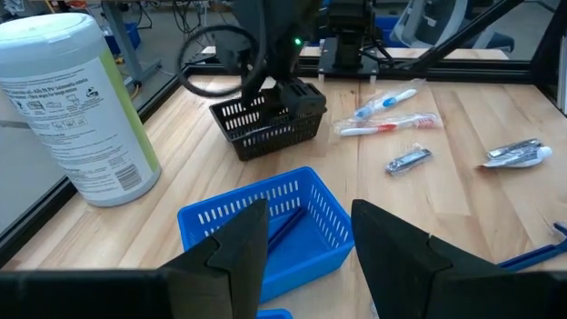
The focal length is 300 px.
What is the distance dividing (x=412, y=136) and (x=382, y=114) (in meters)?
0.08

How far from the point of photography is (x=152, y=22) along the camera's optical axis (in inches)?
163.44

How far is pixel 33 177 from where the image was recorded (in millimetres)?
1881

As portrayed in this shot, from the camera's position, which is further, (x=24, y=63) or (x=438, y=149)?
(x=438, y=149)

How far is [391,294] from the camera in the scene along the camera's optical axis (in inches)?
2.96

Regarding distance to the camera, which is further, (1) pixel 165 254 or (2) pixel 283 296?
(1) pixel 165 254

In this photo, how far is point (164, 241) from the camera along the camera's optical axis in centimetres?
34.4

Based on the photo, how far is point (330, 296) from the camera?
0.922ft

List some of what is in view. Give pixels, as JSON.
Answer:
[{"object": "blue basket", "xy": [305, 256]}]

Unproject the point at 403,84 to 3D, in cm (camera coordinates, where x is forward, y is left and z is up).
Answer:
(59.7, -24.5, 15.2)

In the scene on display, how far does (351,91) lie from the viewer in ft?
1.95

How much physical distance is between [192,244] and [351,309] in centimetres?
16.1

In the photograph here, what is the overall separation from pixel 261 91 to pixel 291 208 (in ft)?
0.70

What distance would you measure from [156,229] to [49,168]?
2.12m

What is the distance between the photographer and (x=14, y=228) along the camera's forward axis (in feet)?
1.16

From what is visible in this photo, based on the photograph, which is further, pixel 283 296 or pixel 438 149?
pixel 438 149

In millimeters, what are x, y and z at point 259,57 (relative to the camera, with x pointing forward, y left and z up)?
(324, 26, 111)

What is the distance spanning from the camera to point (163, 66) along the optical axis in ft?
9.75
